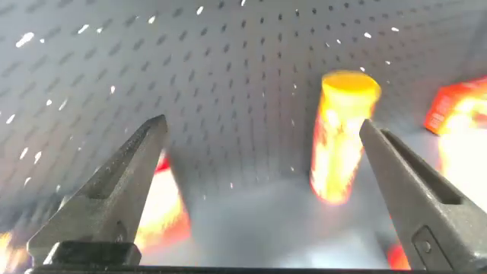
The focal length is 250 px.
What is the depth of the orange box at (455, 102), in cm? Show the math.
True size ~ 9.9 cm
Opposite edges: (451, 85), (462, 129)
Size in the image = sqrt((462 - 451)**2 + (129 - 85)**2) = 45 px
Depth = focal length * true size / size in the image = 250 * 9.9 / 45 = 55.0 cm
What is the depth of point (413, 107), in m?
0.52
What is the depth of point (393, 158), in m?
0.10
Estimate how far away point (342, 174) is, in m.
0.40
